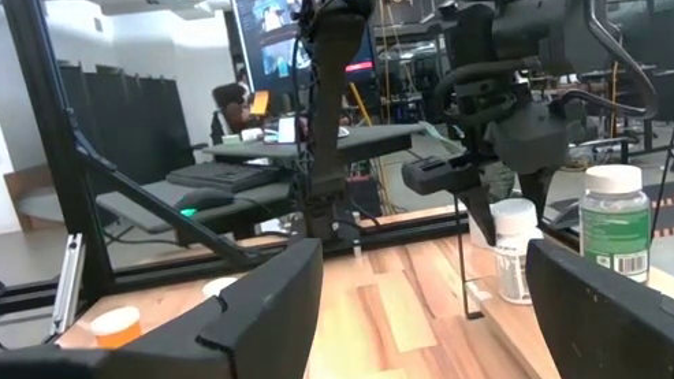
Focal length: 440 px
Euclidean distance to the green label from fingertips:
369 mm
